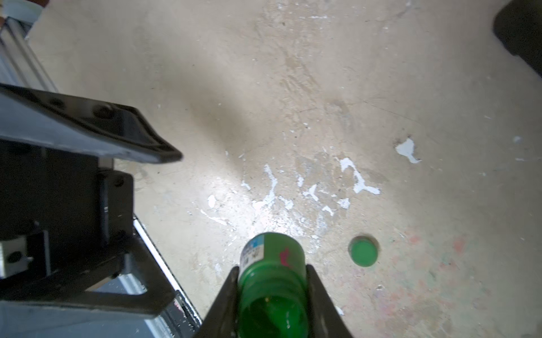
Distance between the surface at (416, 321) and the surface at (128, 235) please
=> 34.0 cm.
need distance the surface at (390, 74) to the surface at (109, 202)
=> 31.6 cm.
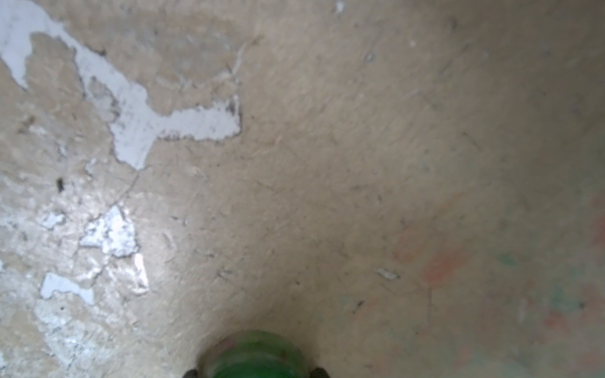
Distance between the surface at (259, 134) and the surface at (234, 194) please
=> 1.6 cm.
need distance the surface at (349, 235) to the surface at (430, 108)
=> 3.5 cm.
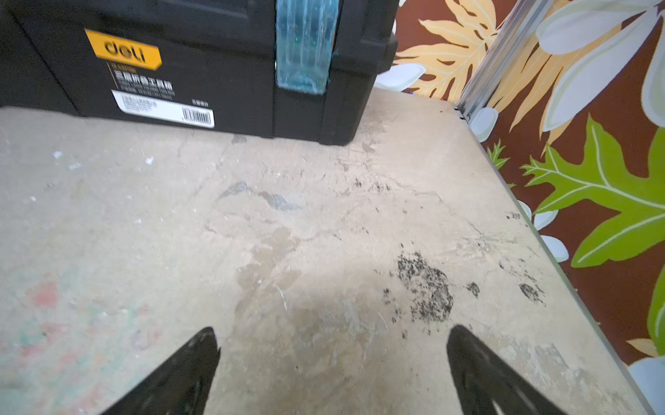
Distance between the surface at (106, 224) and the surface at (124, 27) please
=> 14.1 cm.
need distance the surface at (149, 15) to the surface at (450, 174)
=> 33.0 cm.
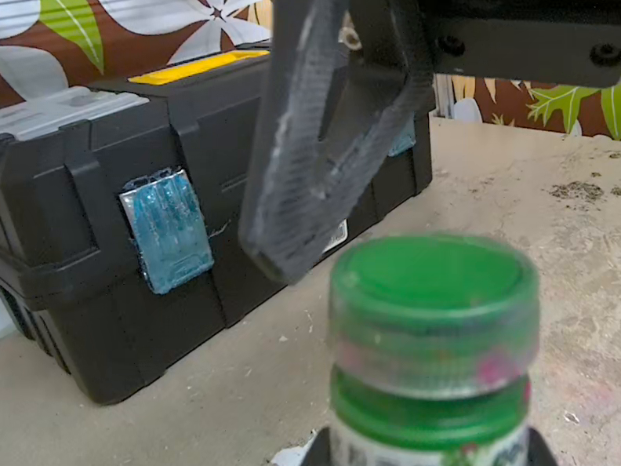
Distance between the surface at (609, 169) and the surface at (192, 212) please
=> 46.3 cm.
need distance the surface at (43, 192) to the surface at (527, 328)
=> 34.8 cm.
